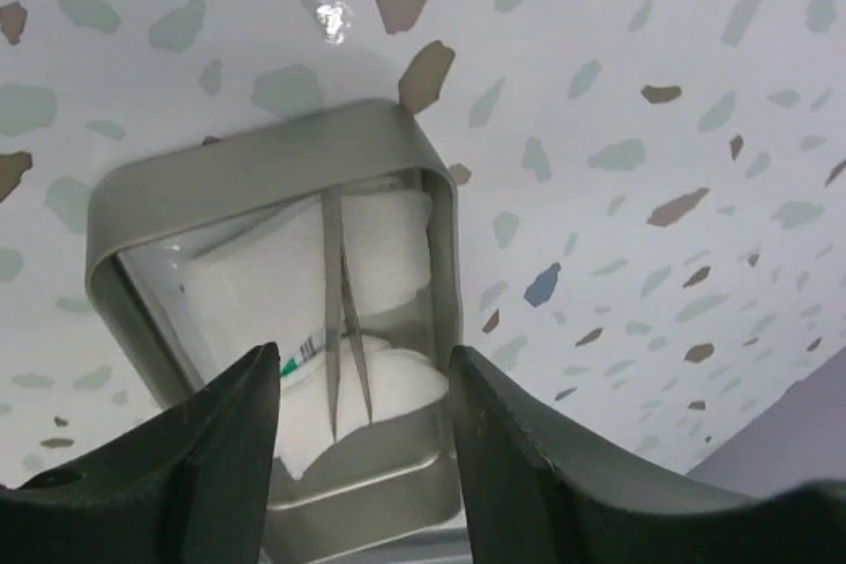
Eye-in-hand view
How far is the fingertip position from the small shiny rectangular metal tray seen at (383, 485)?

approx. 0.169 m

